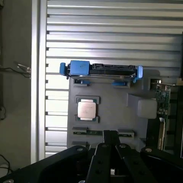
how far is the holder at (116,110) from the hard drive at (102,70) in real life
6.8in.
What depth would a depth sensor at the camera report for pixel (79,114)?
13.9in.
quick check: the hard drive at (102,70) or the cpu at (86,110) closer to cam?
The hard drive.
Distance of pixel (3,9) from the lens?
47.2in.
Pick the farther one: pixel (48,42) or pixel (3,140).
Pixel (3,140).
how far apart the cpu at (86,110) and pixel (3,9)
50.6in.
